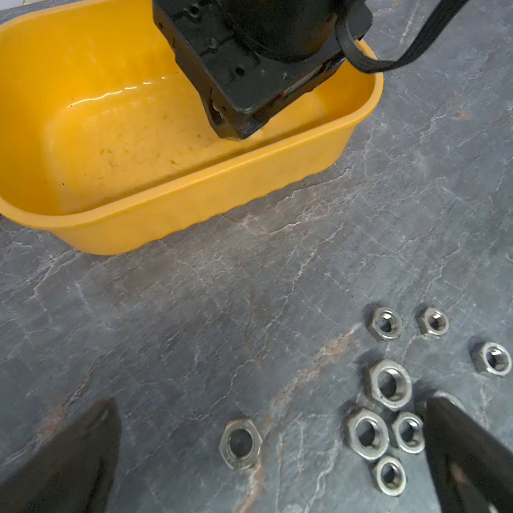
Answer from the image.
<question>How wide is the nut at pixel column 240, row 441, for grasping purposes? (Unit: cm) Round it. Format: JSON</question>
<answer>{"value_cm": 2}</answer>
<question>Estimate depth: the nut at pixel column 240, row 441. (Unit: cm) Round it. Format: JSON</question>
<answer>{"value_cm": 17}</answer>
